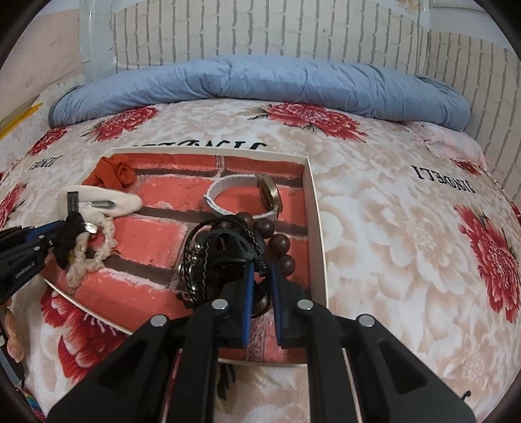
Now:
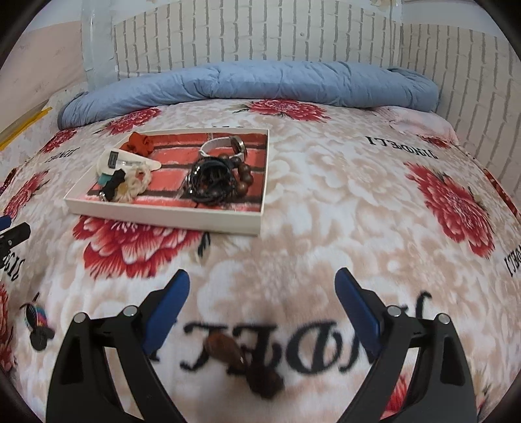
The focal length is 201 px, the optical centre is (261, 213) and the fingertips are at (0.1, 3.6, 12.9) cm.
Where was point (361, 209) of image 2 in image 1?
[430, 301]
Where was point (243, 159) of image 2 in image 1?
[276, 217]
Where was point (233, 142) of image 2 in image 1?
[261, 186]
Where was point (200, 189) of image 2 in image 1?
[207, 290]
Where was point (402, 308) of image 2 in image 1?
out of view
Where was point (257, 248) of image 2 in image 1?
[304, 385]
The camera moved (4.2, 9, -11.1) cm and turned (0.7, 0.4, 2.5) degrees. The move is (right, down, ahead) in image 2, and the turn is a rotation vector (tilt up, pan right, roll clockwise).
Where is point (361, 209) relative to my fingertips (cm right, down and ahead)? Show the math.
Match in image 1: (430, 301)
Lens distortion: too large to triangulate
Depth ≈ 24.8 cm
Right of the camera ≈ 13.6 cm
Down from the camera ≈ -0.5 cm
From the fingertips = (right, down, depth) - fingertips = (13.6, -0.5, 24.8) - (0.1, 3.6, 12.9) = (13.5, -4.1, 11.9) cm
Between the fingers? no
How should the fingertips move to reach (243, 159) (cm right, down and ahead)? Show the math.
Match in image 1: (276, 217)
Lens distortion: small
Corrected for the turn = (276, 217) rotated by (-0.7, -0.4, -2.5) degrees = (275, 219)
Disparity in y = 219 - 159 = 60 px
Pixels from centre = 219 - 213 = 6 px
Depth = (focal length × move down - pixels from centre × move ahead) / disparity = (201 × 9 - 6 × (-11.1)) / 60 = (1809 - (-66.6)) / 60 = 1875.6 / 60 = 31.3 cm
Right of the camera ≈ -2.8 cm
Down from the camera ≈ -8.7 cm
From the fingertips = (right, down, depth) - fingertips = (-2.8, -8.7, 31.3) - (0.1, 3.6, 12.9) = (-2.9, -12.3, 18.4) cm
Between the fingers? no
